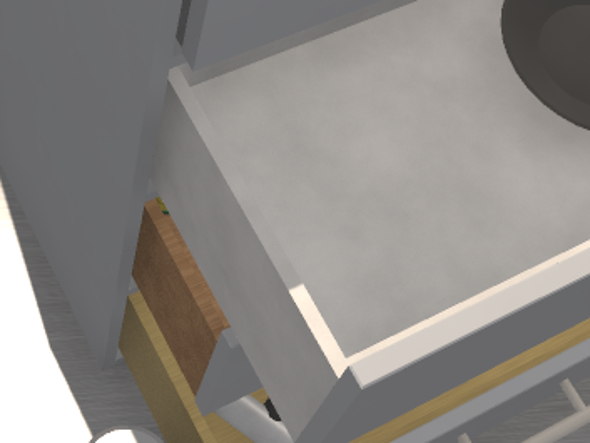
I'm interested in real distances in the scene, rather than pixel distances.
What's the as-the-crow-flies distance from the point at <147, 365> to the point at <584, 134>?
=> around 35.3 cm
What's the as-the-crow-flies distance from the point at <492, 171> to the point at <463, 363>?
=> around 16.7 cm
What's the as-the-crow-flies distance from the point at <7, 154> to the point at <545, 415>?
=> around 48.7 cm
Checking: how far is the point at <147, 365> from my camera right now?
=> around 91.2 cm
How far into the scene is the point at <463, 363>, counting from the camera?
=> around 63.5 cm
Does the point at <313, 44> lie farther from the camera than the point at <545, 415>? (yes/no)
=> no
Which is nearer to us in this shot, the point at <7, 154> or the point at <492, 171>?
=> the point at <492, 171>
